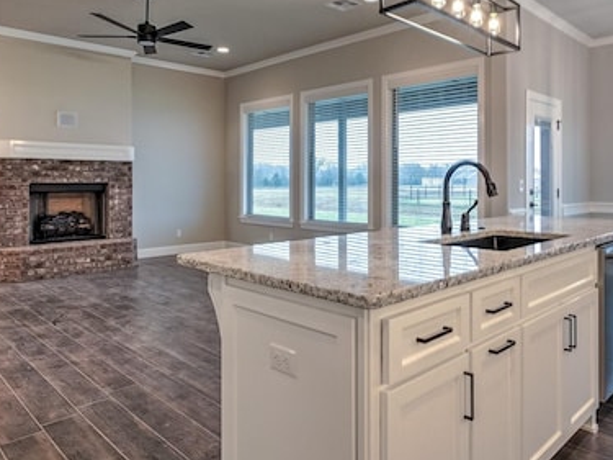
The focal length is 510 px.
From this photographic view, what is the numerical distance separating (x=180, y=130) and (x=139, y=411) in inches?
235

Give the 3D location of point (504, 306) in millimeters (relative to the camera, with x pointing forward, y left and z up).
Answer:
(1760, -695, -266)

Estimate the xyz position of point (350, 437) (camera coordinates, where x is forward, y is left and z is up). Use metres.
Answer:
(1.37, -0.12, -0.54)

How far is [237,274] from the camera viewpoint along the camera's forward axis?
1.63 metres

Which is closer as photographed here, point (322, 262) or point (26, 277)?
point (322, 262)

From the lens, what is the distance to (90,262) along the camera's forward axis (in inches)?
270

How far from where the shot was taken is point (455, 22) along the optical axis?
7.53 ft

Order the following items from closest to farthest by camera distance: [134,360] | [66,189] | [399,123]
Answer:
[134,360] → [399,123] → [66,189]

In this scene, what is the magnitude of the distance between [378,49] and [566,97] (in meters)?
2.28

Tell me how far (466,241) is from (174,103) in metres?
6.41

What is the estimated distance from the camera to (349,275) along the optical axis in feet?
4.95

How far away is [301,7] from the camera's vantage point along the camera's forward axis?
516 centimetres

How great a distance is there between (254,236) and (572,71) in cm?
509

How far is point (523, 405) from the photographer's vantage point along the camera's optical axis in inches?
74.9

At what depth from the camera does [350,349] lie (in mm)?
1334

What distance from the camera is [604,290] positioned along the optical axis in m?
2.48

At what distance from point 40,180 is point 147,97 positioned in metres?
2.06

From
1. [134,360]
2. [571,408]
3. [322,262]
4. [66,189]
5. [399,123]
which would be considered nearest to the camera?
[322,262]

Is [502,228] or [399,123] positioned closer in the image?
[502,228]

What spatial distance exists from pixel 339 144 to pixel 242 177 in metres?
2.25

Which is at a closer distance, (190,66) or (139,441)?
(139,441)

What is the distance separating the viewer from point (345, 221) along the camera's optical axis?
6664 mm

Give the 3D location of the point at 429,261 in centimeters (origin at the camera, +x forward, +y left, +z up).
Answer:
(179, -44, -11)
